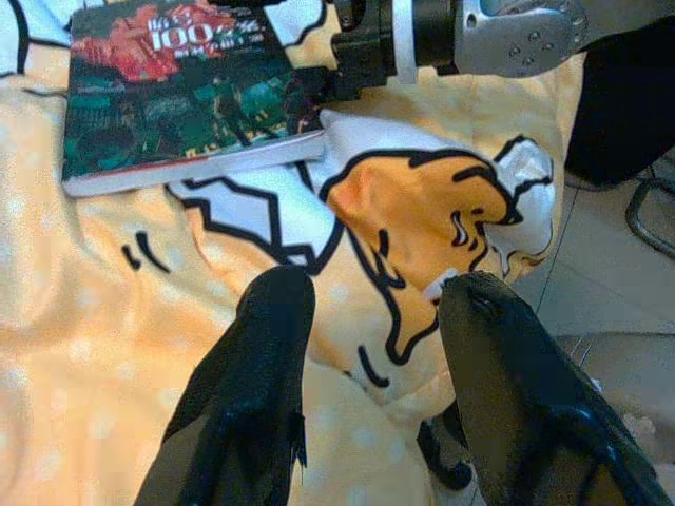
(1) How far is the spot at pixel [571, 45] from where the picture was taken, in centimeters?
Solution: 21.6
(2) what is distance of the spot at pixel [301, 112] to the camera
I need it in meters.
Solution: 0.253
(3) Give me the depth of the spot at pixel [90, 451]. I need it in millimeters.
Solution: 188
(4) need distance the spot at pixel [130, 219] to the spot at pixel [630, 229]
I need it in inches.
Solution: 50.5
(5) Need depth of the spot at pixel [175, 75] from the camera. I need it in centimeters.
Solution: 27.4
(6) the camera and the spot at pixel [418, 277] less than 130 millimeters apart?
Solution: no
